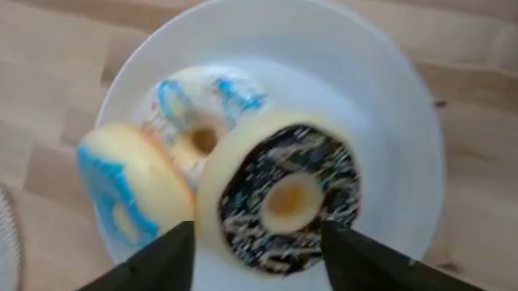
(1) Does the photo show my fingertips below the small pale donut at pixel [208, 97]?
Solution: Yes.
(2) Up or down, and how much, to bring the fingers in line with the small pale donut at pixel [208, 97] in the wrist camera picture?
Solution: Just 0.036 m up.
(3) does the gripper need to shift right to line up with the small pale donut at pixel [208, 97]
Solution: no
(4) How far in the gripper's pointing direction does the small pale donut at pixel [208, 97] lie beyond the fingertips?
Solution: Approx. 0.081 m.
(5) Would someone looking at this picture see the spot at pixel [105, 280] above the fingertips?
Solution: No.
